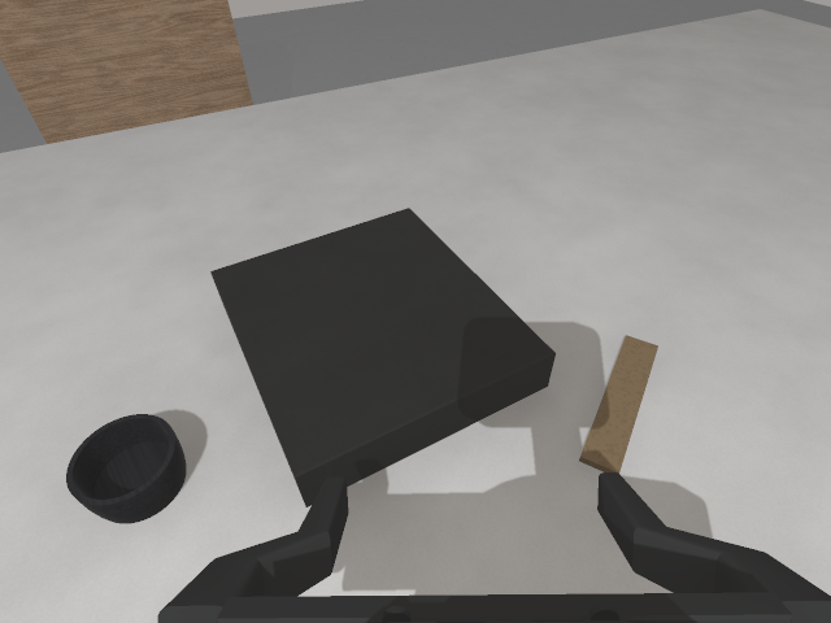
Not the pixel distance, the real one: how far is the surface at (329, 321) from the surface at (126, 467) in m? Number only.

0.090

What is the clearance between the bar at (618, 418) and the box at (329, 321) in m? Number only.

0.021

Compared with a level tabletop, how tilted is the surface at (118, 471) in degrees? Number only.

0

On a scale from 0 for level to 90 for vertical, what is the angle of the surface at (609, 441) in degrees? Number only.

0

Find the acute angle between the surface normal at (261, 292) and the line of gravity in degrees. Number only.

0

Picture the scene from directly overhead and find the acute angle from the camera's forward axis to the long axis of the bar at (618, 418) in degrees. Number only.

31

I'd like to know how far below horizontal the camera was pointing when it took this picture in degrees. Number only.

44

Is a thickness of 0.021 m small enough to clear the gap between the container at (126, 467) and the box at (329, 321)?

yes

